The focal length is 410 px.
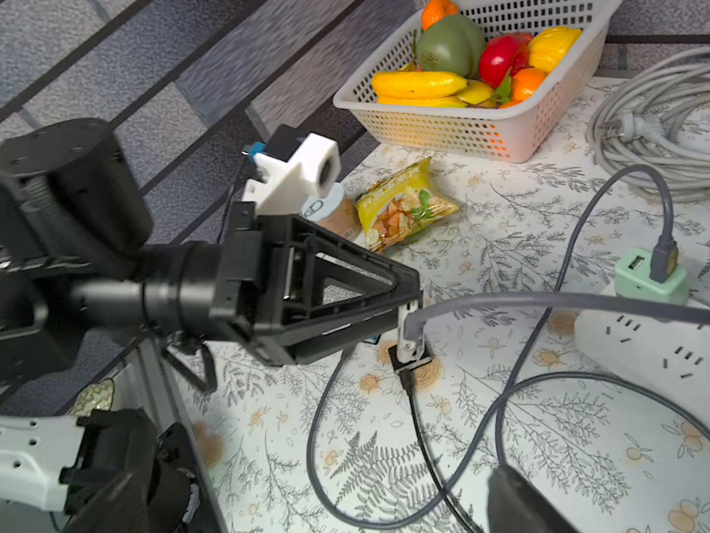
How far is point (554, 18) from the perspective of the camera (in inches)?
24.54

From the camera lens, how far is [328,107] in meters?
0.727

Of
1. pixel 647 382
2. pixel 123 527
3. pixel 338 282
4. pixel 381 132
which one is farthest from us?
pixel 381 132

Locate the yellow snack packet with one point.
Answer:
(408, 202)

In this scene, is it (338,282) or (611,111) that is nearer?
(338,282)

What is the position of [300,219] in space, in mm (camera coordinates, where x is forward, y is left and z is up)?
(237, 33, 25)

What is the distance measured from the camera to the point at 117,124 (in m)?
0.538

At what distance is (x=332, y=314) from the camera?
219 millimetres

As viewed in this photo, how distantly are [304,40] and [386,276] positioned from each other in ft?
1.820

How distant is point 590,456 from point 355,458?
20.0cm

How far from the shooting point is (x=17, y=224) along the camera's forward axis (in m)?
0.191

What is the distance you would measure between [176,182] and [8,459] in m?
0.404

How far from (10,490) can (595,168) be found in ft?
2.179

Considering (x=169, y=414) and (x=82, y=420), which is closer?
(x=82, y=420)

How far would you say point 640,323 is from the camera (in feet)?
1.201

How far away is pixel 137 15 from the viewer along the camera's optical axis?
1.656 feet

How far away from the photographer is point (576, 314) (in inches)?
16.63

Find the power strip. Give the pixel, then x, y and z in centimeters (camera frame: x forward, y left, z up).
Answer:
[641, 341], at (35.8, -22.4, -5.5)

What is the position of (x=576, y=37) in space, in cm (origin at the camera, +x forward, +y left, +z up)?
(57.1, -28.6, 28.2)
